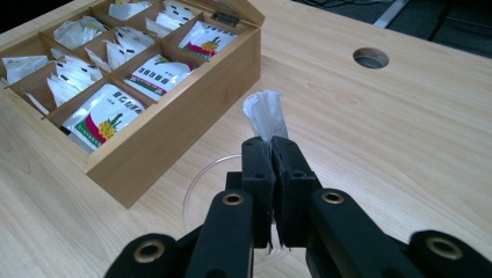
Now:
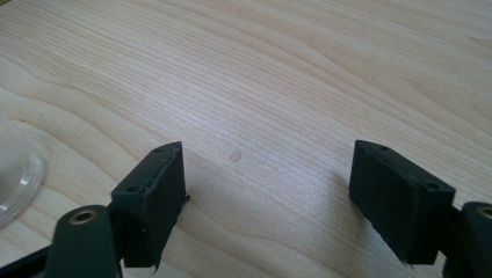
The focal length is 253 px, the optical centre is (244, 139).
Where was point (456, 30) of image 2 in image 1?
[487, 162]
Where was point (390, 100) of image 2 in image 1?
[448, 210]
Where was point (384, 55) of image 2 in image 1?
[442, 178]
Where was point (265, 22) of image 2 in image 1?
[367, 150]
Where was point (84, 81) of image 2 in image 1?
hidden
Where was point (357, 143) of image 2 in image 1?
on the gripper
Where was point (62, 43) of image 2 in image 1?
hidden
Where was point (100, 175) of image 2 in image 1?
hidden
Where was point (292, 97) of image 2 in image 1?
[392, 205]
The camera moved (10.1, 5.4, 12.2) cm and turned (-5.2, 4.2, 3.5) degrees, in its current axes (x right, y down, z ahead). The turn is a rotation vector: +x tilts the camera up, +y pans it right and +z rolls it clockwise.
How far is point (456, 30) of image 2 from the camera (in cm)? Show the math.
In image 1: (487, 162)
Lens distortion: small
With the camera's turn undone = (487, 162) rotated by (5.2, -4.2, -3.5) degrees = (454, 125)
Disparity in y = 125 − 30 = 95 px
Pixels from centre = 125 − 139 = -14 px
Depth = (focal length × move down − pixels from centre × move ahead) ÷ disparity = (253 × 5.4 − (-14) × 12.2) ÷ 95 = (1366.2 − (-170.8)) ÷ 95 = 1537 ÷ 95 = 16.2 cm
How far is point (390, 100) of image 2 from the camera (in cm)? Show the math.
In image 1: (448, 210)
Lens distortion: small
With the camera's turn undone = (448, 210) rotated by (5.2, -4.2, -3.5) degrees = (419, 172)
Disparity in y = 172 − 100 = 72 px
Pixels from centre = 172 − 139 = 33 px
Depth = (focal length × move down − pixels from centre × move ahead) ÷ disparity = (253 × 5.4 − 33 × 12.2) ÷ 72 = (1366.2 − 402.6) ÷ 72 = 963.6 ÷ 72 = 13.4 cm
